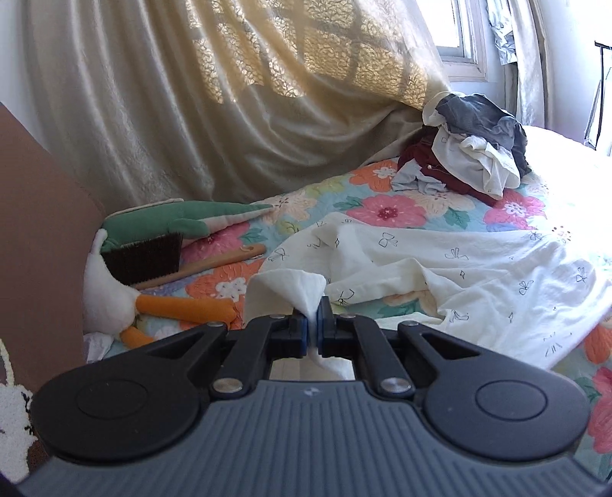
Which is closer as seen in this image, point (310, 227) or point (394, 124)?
point (310, 227)

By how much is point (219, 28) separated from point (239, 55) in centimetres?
10.6

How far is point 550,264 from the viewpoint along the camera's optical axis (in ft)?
1.05

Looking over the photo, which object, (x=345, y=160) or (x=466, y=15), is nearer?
(x=345, y=160)

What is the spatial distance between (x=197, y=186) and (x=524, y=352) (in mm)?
878

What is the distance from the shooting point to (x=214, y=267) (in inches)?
18.96

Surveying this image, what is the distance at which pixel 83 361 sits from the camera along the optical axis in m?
0.25

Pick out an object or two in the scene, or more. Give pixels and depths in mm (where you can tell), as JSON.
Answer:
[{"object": "beige curtain", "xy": [230, 115], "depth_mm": 717}, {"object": "brown board", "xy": [38, 237]}, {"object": "brush", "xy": [153, 256], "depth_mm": 444}]

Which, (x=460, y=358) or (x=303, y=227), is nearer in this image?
(x=460, y=358)

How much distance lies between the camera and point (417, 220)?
52.4 centimetres

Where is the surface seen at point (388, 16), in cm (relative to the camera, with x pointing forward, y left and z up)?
(55.2, -20.6, 56.8)

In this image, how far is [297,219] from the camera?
0.57 meters

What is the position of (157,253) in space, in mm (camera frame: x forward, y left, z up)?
(446, 263, -29)

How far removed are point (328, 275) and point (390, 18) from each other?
660 millimetres

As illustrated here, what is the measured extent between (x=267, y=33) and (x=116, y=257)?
0.68m

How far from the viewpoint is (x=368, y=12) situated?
1.793ft

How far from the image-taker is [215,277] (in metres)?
0.45

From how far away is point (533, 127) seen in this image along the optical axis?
2.906 ft
